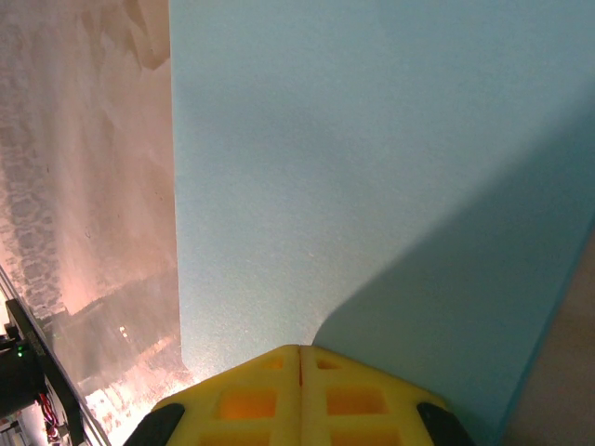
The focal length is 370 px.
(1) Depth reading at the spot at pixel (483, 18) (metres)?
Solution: 0.050 meters.
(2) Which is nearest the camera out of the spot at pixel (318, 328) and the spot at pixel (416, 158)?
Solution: The spot at pixel (416, 158).
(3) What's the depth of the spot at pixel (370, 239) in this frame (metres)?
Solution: 0.071 meters.
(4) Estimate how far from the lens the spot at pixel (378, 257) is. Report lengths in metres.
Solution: 0.071 meters.
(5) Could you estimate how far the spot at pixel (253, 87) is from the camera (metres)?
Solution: 0.083 meters.
